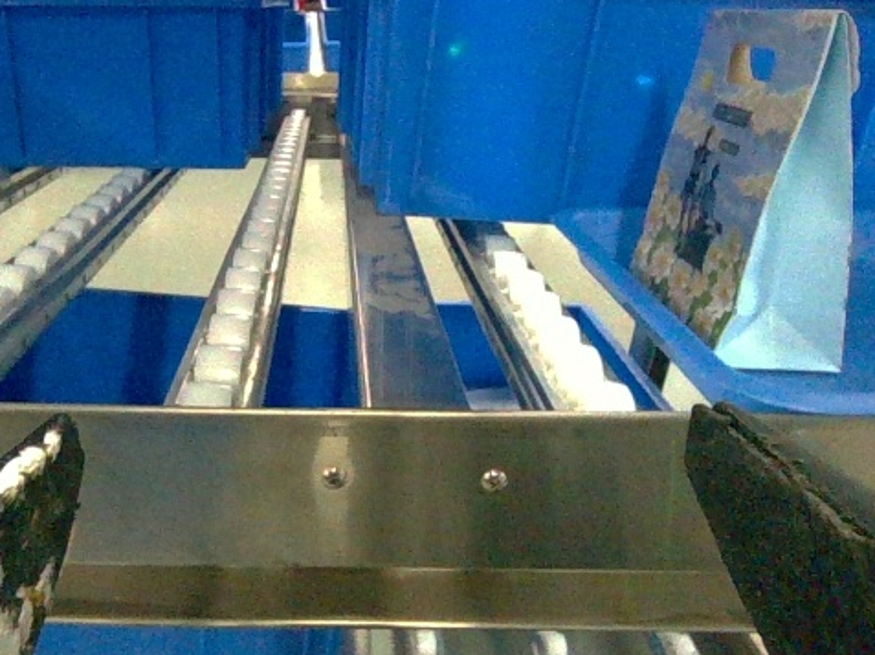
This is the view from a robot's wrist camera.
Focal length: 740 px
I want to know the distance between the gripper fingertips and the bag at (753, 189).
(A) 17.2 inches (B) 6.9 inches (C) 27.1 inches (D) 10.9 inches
D

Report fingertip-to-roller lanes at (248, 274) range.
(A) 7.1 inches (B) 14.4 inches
B

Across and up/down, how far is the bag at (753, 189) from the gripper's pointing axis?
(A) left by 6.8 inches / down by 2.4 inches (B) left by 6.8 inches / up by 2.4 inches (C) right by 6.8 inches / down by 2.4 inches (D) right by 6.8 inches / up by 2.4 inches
C

